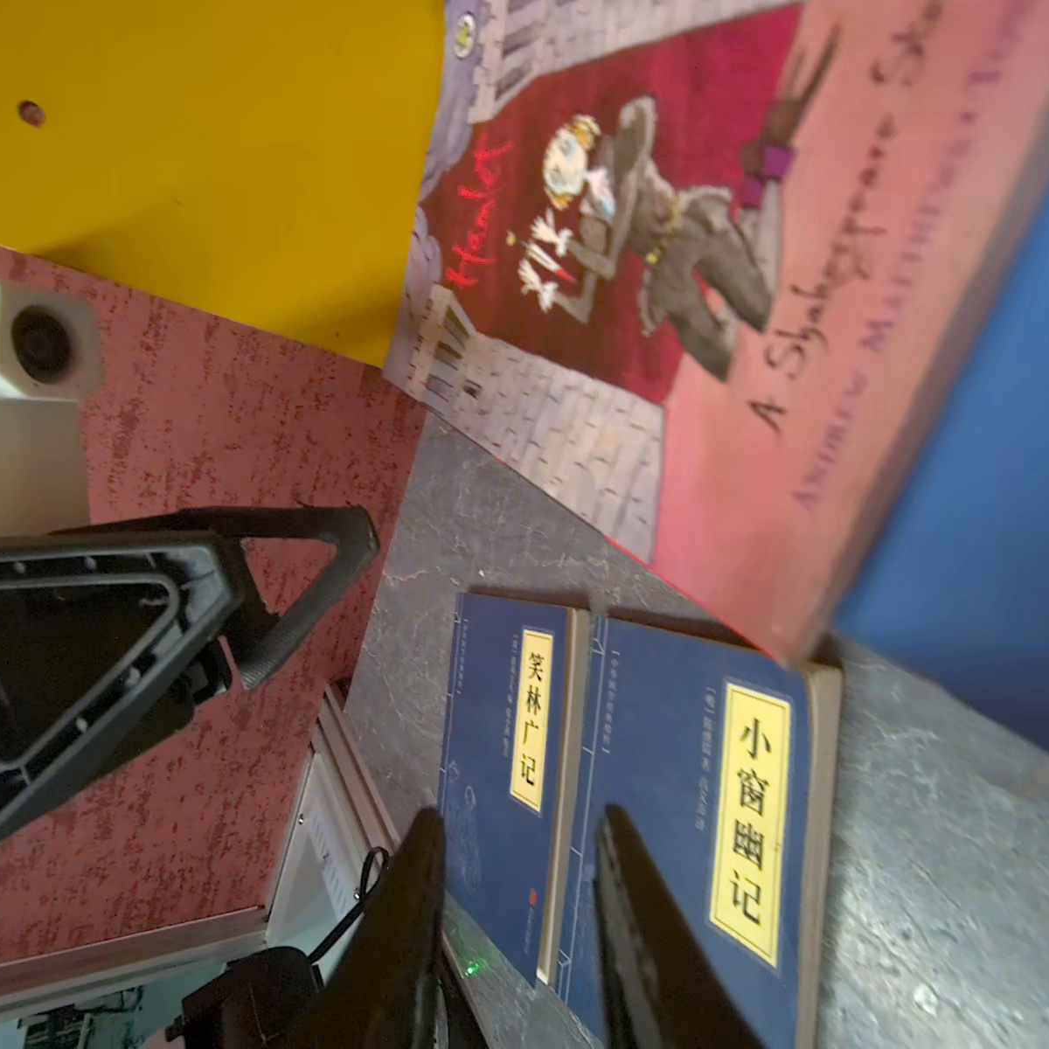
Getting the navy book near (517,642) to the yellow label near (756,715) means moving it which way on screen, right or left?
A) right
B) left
A)
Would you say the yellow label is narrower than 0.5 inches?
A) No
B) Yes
A)
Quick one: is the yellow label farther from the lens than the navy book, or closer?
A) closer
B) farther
A)
